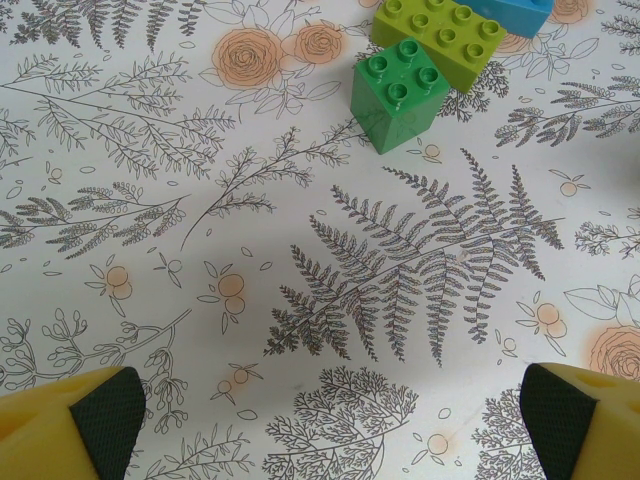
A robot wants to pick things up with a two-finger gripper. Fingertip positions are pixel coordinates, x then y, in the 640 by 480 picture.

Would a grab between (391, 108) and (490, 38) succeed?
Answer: No

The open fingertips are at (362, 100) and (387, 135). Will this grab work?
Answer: No

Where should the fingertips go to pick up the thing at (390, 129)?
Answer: [[348, 66], [434, 155]]

